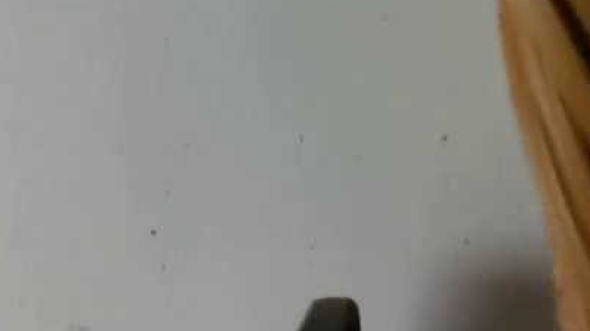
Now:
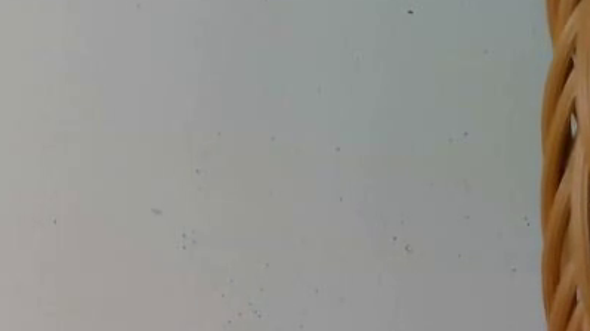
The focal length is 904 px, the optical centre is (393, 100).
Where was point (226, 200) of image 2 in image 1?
[219, 274]
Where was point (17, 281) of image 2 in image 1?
out of view
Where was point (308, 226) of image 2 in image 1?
[396, 303]
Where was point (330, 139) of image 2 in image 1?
[414, 118]
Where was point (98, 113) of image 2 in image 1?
out of view
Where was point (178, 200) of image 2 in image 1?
[120, 289]
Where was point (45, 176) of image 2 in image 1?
out of view
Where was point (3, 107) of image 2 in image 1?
out of view
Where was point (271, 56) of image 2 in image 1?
out of view
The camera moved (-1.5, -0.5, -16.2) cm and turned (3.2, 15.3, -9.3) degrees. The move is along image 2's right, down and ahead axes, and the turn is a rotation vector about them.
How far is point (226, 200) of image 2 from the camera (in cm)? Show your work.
In image 1: (219, 274)
Lens distortion: small
With the camera's turn undone = (219, 274) rotated by (-3.2, -15.3, 9.3) degrees = (-89, 292)
Disparity in x = -89 - 226 = -315 px
Pixels from centre = -89 - 393 = -482 px
Depth = (focal length * move right - pixels from centre * move ahead) / disparity = (904 * (-1.5) - (-482) * (-16.2)) / (-315) = (-1356 - 7808.4) / (-315) = -9164.4 / (-315) = 29.1 cm
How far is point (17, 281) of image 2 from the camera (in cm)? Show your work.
In image 1: out of view, so can't triangulate
Depth by eye ≈ 26.7 cm
